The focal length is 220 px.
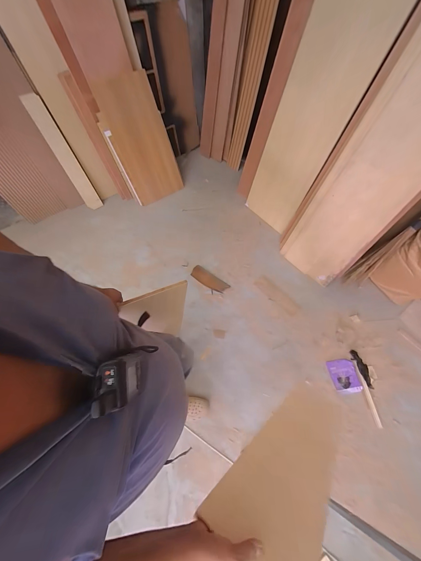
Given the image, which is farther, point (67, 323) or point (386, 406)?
point (386, 406)

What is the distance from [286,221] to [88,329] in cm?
195.7

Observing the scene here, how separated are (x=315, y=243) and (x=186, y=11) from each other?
170.4cm

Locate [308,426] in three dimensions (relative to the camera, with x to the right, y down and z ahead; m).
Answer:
(0.535, 0.797, 1.212)

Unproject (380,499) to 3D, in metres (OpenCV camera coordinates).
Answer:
(0.799, 1.029, 1.044)

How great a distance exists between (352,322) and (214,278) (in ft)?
3.278

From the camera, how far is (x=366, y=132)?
1142mm

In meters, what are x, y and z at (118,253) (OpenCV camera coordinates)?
(-0.795, -0.235, 1.911)

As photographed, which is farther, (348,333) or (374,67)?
(348,333)

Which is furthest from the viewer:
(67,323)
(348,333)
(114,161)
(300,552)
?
(114,161)

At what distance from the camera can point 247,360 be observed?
4.674 feet

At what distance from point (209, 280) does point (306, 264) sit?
28.01 inches

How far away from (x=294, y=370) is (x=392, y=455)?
0.593 meters

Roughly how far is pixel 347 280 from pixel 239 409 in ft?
3.838

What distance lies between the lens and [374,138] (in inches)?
44.41

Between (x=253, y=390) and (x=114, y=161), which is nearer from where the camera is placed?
(x=253, y=390)

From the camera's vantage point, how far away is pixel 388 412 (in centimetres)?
123.8

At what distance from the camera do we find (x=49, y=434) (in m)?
0.177

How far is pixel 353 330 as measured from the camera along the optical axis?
148.0 centimetres

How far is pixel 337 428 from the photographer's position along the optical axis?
121.3 cm

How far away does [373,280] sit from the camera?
5.073ft

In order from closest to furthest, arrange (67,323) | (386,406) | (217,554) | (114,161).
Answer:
(67,323), (217,554), (386,406), (114,161)

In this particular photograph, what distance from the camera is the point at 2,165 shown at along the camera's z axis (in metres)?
1.572
